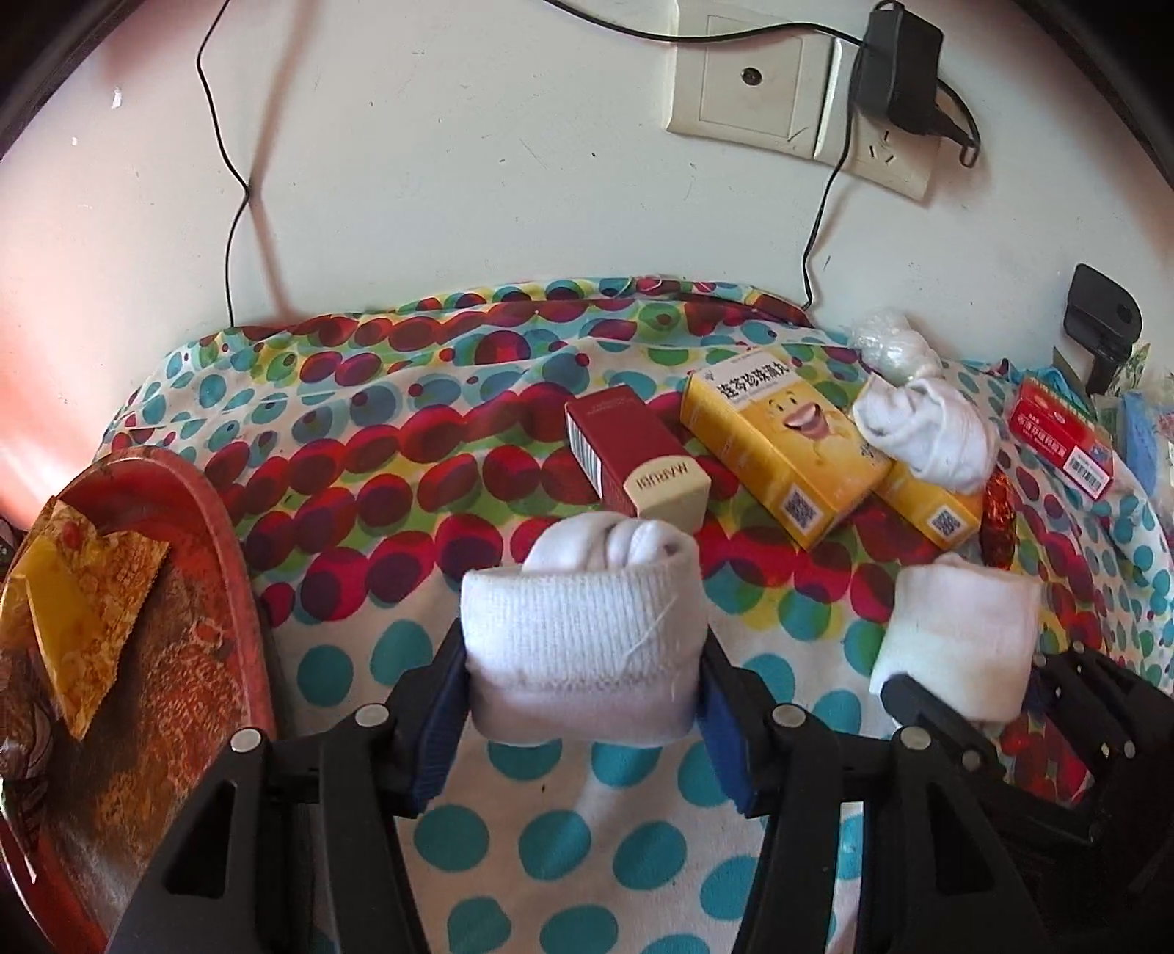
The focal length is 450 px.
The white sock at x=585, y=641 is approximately 5.4 cm in width.
